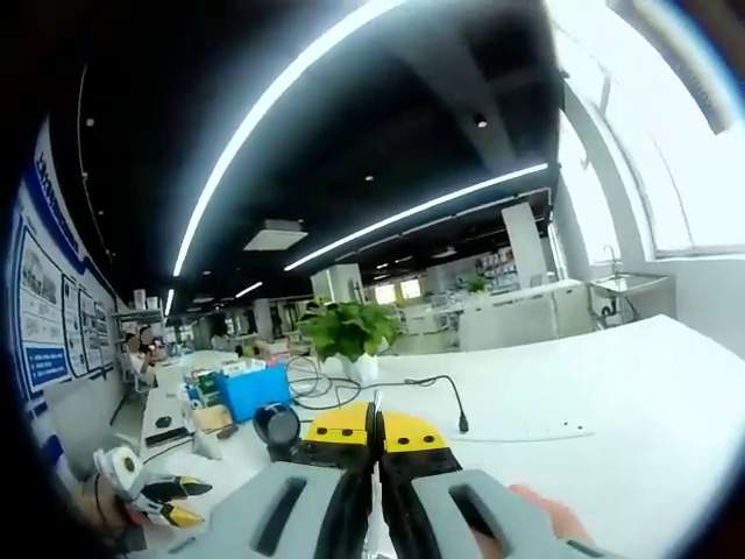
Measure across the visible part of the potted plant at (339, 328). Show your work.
True span ≈ 27.6 cm
Opposite edges: (313, 315), (380, 349)
Span in the image = √((380 - 313)² + (349 - 315)²) = 75 px
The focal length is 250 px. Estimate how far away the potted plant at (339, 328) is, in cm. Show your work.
Distance from the camera = focal length × true span / span in the image = 250 × 27.6 / 75 = 92.0 cm
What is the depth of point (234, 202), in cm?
279.4
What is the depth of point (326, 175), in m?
2.87
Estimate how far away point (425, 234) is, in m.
5.18
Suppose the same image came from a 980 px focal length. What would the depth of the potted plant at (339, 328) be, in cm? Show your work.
Distance from the camera = focal length × true span / span in the image = 980 × 27.6 / 75 = 360.6 cm
